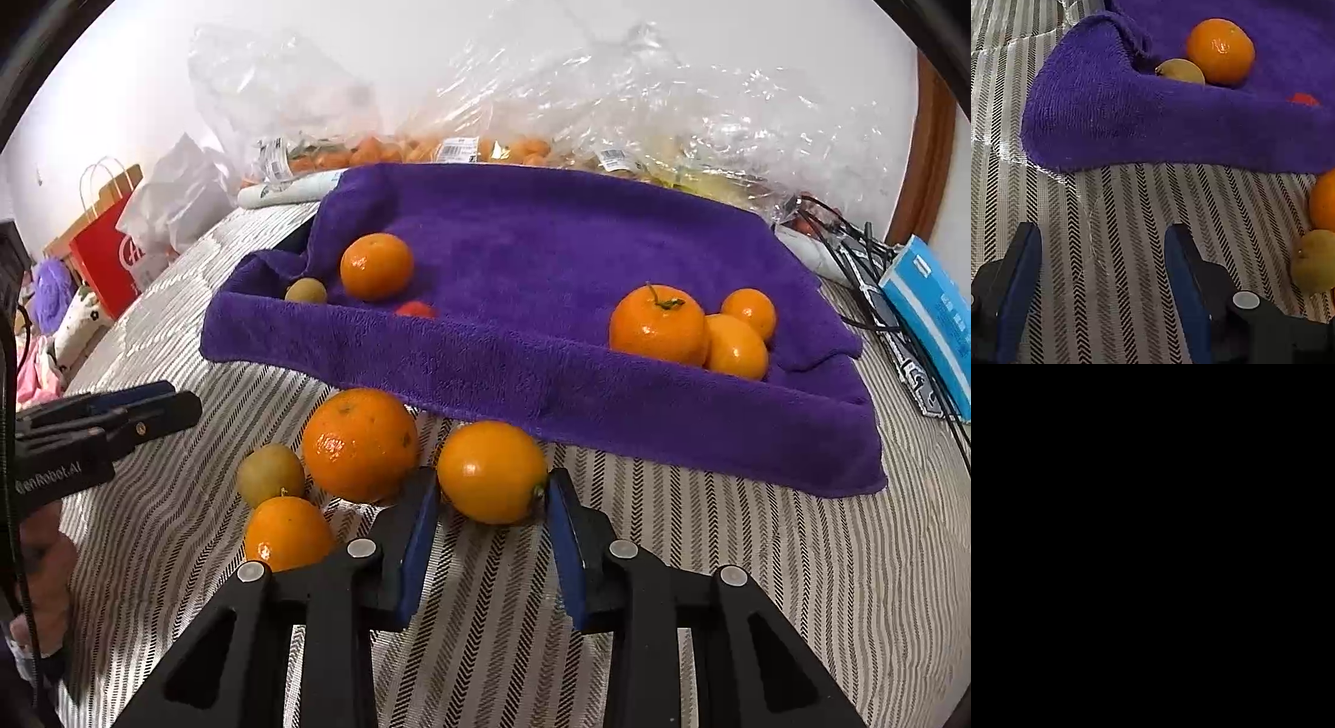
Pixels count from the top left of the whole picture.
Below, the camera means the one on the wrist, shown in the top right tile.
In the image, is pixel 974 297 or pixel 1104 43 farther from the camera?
pixel 1104 43

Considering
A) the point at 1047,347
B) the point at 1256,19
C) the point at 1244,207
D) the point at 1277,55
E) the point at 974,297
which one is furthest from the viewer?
the point at 1256,19

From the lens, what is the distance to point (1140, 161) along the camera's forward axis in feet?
0.527

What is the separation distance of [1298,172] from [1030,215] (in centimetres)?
14.2

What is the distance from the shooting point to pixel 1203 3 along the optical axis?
268 millimetres

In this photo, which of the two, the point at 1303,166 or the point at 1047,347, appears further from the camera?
the point at 1303,166

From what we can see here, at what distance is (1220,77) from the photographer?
0.194 m

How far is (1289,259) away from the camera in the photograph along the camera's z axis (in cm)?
15.8

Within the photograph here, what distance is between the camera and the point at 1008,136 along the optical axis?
147 millimetres

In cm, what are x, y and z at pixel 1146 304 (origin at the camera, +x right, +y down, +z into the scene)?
(-0.1, 4.5, 12.5)

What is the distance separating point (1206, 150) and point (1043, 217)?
7.9 centimetres

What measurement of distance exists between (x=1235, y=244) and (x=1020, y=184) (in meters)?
0.094

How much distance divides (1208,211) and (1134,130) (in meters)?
0.049

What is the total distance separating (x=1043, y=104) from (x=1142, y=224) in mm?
62

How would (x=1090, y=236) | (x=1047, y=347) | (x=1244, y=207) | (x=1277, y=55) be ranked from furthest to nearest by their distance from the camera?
1. (x=1277, y=55)
2. (x=1244, y=207)
3. (x=1090, y=236)
4. (x=1047, y=347)

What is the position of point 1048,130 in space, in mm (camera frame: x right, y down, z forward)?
(-41, -20, 135)

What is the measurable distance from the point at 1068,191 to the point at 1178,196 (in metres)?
0.048

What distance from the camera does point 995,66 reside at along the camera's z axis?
0.549ft

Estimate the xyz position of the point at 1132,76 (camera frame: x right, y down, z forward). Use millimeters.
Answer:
(-7, -40, 134)

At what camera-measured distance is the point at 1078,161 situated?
144mm

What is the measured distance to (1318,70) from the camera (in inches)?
10.58

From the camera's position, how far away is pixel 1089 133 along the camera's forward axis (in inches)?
5.47

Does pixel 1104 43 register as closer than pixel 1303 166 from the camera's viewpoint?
Yes
